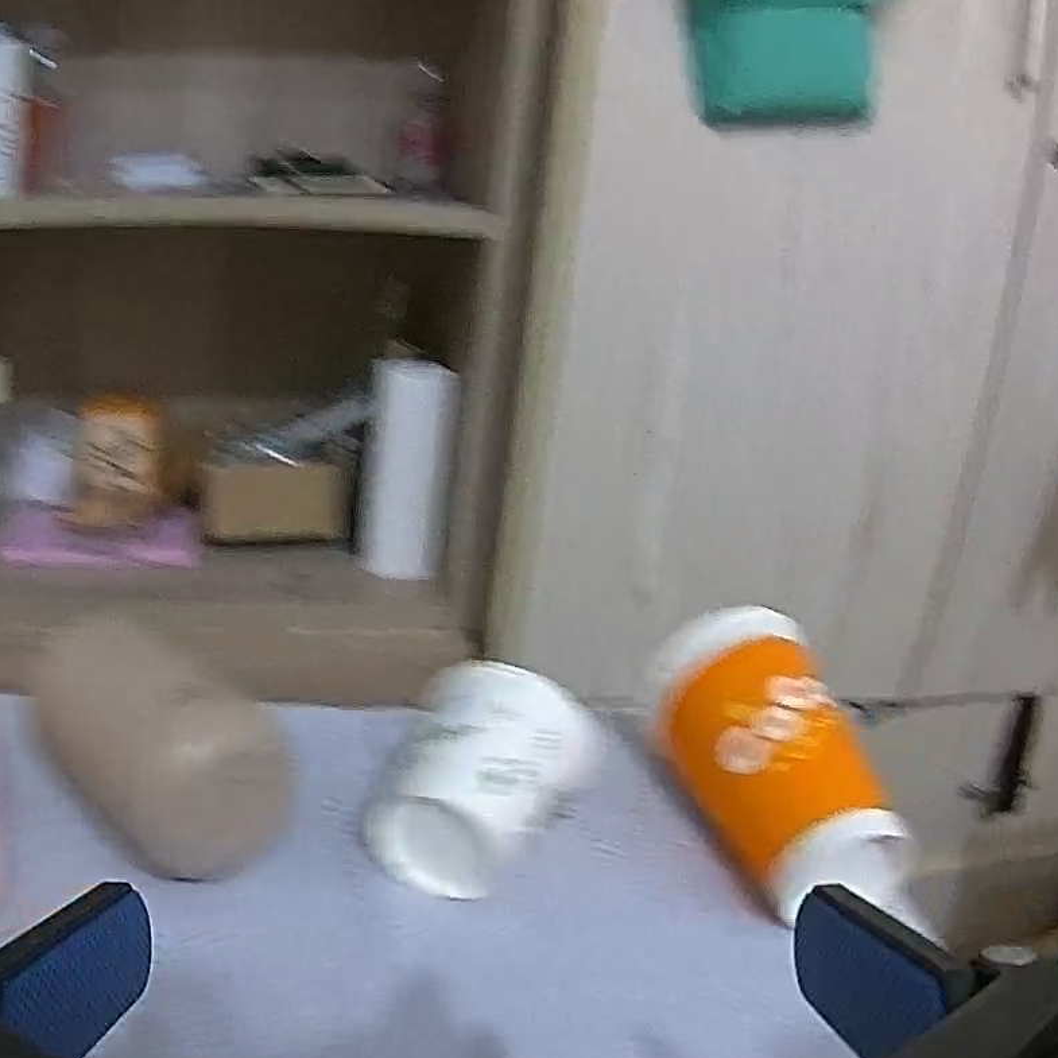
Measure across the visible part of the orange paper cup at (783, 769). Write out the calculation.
Real span ~ 7.6 cm
Edge pixels: (703, 814), (854, 730)
Apparent span = sqrt((854 - 703)**2 + (814 - 730)**2) = 173 px
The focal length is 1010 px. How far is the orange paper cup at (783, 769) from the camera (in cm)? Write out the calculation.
Depth = focal length * real span / apparent span = 1010 * 7.6 / 173 = 44.4 cm
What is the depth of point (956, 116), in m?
0.615
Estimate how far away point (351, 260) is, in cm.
93.1
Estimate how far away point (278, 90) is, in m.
0.837
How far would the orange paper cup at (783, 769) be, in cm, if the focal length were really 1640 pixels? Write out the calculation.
Depth = focal length * real span / apparent span = 1640 * 7.6 / 173 = 72.0 cm
